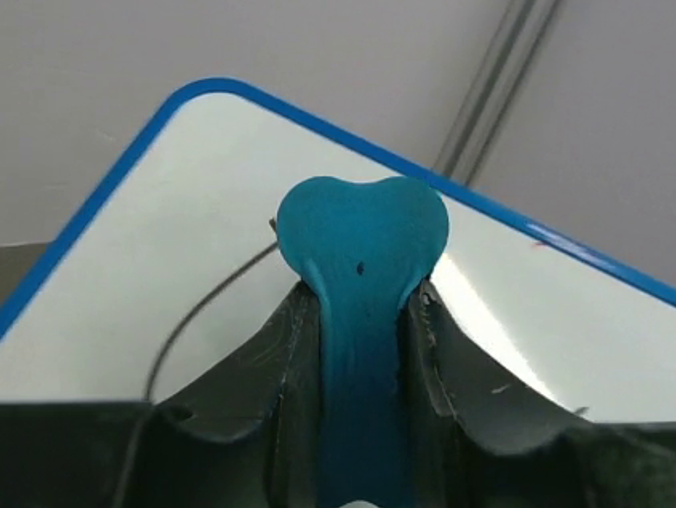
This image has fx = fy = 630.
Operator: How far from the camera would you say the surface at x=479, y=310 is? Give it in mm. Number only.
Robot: 198
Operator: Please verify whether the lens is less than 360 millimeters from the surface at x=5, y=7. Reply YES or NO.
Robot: YES
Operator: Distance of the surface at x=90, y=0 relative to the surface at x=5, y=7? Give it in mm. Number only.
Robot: 36
